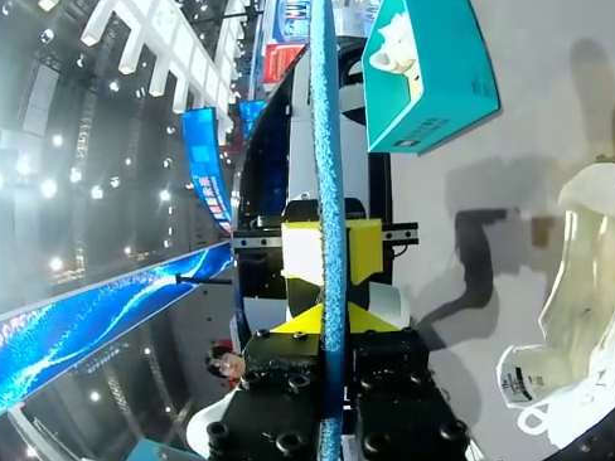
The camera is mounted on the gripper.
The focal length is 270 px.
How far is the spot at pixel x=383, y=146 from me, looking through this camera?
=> 23.3 in
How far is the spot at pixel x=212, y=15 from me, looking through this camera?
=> 206.1 in
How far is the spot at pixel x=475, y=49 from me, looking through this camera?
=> 11.3 in
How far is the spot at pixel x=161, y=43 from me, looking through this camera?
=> 170.2 in
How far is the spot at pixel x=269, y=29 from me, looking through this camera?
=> 209.5 in
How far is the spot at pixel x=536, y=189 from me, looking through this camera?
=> 9.8 in
